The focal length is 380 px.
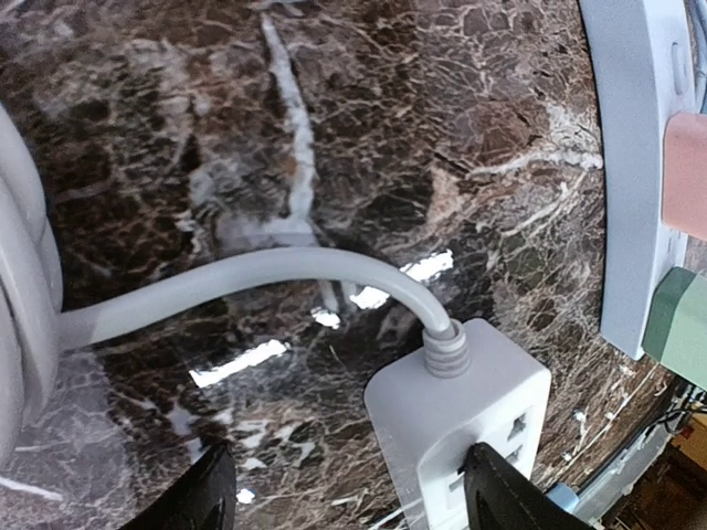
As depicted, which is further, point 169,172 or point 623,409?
point 623,409

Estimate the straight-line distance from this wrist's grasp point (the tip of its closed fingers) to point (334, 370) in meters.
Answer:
0.028

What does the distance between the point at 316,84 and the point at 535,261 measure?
0.094 m

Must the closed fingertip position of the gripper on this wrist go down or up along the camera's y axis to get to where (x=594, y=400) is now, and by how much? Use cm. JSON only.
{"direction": "down", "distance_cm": 3.7}

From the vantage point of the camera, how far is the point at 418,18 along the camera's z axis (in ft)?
0.246

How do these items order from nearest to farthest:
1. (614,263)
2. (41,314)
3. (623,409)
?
1. (41,314)
2. (614,263)
3. (623,409)

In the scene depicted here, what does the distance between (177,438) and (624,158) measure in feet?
0.568

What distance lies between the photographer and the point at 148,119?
0.062 meters

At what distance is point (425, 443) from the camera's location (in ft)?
0.274

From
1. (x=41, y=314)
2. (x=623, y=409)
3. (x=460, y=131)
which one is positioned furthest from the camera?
(x=623, y=409)

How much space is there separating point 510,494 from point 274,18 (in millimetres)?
109

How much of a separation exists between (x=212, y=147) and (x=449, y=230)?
0.064 metres

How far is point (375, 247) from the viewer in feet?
0.305

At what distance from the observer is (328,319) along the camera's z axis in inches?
3.75

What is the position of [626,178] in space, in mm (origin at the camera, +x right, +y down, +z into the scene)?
(106, -33, 112)

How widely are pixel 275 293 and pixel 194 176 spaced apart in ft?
0.106

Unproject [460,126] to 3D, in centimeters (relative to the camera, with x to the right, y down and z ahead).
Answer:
(3.0, -3.6, 9.0)

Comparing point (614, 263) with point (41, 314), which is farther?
point (614, 263)

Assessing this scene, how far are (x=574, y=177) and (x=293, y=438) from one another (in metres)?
0.129

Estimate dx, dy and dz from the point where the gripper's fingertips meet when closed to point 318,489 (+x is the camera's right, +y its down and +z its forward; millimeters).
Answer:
(-12, 27, 29)

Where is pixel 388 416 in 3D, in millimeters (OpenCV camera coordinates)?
(12, 41, 97)

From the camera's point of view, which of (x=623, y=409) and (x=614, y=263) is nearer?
(x=614, y=263)

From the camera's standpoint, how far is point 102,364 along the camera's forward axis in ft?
0.246

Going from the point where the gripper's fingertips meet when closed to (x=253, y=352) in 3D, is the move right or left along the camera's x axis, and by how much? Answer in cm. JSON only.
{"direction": "left", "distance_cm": 2.5}

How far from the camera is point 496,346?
0.103 metres

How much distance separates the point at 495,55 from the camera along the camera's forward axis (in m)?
0.086

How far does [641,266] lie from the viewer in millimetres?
122
